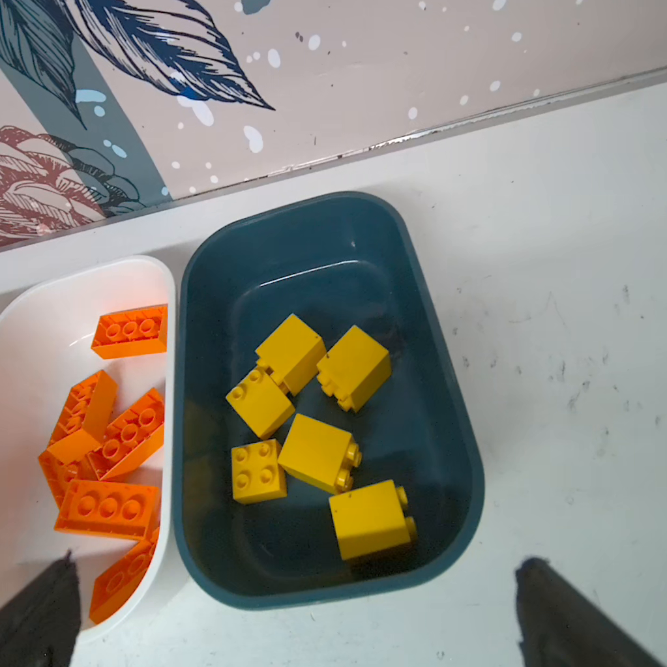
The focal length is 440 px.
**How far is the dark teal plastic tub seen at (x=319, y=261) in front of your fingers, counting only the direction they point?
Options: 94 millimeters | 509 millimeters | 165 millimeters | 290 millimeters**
290 millimeters

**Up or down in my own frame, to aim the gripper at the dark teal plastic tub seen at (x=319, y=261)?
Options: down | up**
down

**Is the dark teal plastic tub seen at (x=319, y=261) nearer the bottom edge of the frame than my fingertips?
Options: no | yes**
no

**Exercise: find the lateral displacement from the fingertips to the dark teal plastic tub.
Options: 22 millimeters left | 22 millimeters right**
22 millimeters right

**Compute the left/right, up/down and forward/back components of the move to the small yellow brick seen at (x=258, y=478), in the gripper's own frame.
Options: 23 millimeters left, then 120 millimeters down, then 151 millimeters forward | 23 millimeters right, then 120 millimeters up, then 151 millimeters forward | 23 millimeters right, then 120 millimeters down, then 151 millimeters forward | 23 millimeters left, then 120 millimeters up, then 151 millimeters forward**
23 millimeters left, then 120 millimeters down, then 151 millimeters forward

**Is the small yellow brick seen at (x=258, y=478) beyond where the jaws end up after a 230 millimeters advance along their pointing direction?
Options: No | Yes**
No

